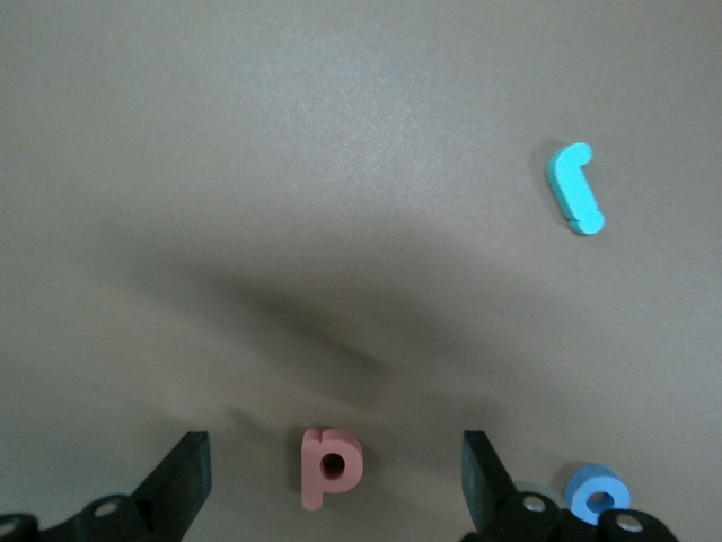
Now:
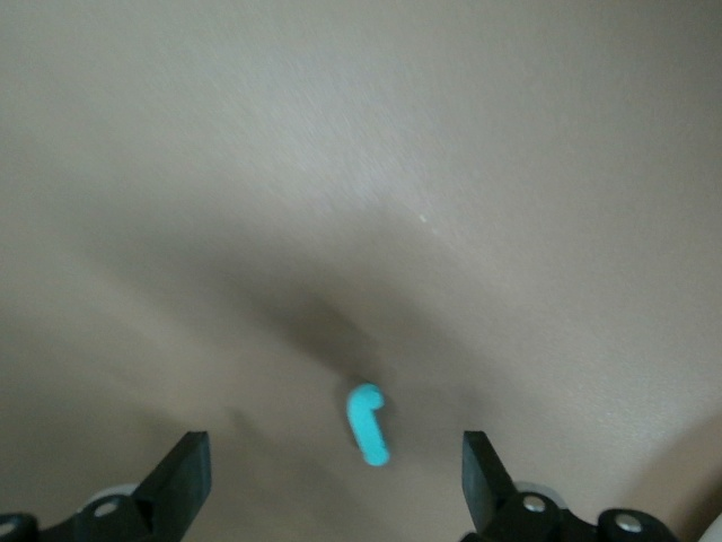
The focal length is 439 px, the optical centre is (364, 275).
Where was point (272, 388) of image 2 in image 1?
[463, 170]
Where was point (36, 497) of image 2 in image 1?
[228, 333]
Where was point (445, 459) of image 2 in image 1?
[664, 225]
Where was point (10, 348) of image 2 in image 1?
[178, 169]
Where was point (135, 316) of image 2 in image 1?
[304, 109]
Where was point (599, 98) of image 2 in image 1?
out of view
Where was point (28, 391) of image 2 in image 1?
[203, 215]
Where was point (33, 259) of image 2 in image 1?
[186, 62]
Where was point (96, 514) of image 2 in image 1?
on the gripper
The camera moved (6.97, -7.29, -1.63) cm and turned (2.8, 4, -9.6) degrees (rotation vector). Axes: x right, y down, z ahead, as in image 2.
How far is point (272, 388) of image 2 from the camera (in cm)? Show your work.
Same point in image 1: (463, 170)
Lens distortion: small
With the camera's turn undone = (463, 170) rotated by (-2.8, -4, 9.6) degrees = (444, 209)
Parallax in y = 209 - 388 = -179 px
Pixels from centre = 209 - 275 = -66 px
Depth = (focal length * move down - pixels from centre * move ahead) / parallax = (439 * (-7.29) - (-66) * (-1.63)) / (-179) = (-3200.31 - 107.58) / (-179) = -3307.89 / (-179) = 18.5 cm
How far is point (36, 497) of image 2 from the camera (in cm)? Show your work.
Same point in image 1: (228, 333)
Lens distortion: small
With the camera's turn undone = (228, 333) rotated by (-2.8, -4, 9.6) degrees = (183, 330)
Parallax in y = 330 - 497 = -167 px
Pixels from centre = 330 - 275 = 55 px
Depth = (focal length * move down - pixels from centre * move ahead) / parallax = (439 * (-7.29) - 55 * (-1.63)) / (-167) = (-3200.31 - (-89.65)) / (-167) = -3110.66 / (-167) = 18.6 cm
